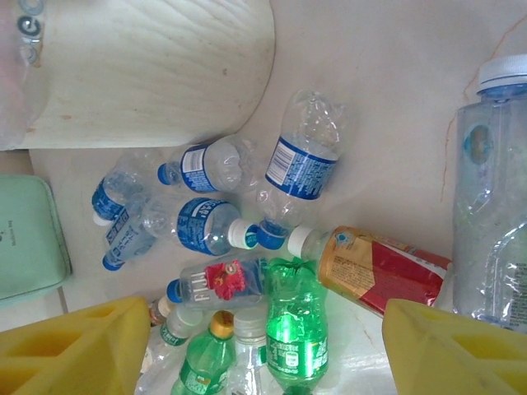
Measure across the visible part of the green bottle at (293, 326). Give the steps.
True size ≈ 5.7 cm
Edges: (266, 327), (326, 326)
Size in pixels = √((326 - 266)² + (327 - 326)²) = 60 px
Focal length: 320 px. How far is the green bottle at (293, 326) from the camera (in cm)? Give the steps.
Depth = focal length × true size / size in pixels = 320 × 5.7 / 60 = 30.4 cm
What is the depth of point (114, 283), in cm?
58.9
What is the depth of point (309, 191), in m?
0.289
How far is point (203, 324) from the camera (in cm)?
43.3
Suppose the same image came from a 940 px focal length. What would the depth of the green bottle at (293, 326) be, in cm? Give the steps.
Depth = focal length × true size / size in pixels = 940 × 5.7 / 60 = 89.3 cm
